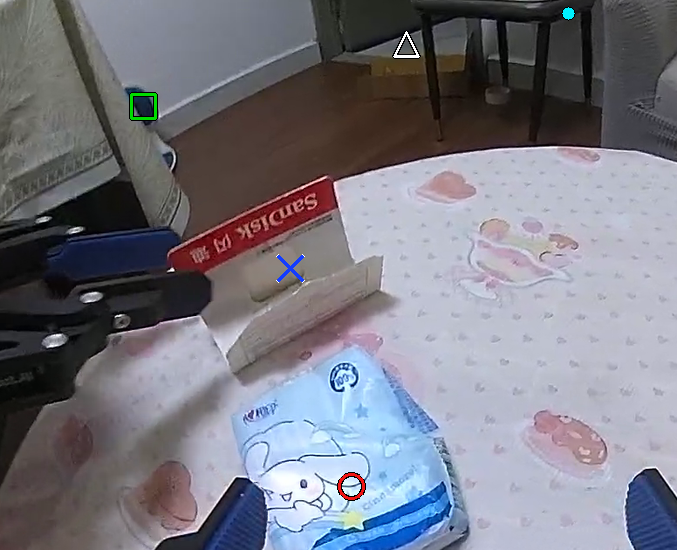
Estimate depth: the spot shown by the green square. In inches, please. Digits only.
67.0
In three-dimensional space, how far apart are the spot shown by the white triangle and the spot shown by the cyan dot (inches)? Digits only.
51.8
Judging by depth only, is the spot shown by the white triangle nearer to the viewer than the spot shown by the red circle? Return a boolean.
False
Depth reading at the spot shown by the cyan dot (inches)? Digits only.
43.4
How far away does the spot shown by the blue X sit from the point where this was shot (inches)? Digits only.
9.5
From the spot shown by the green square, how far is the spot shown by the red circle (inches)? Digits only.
71.5
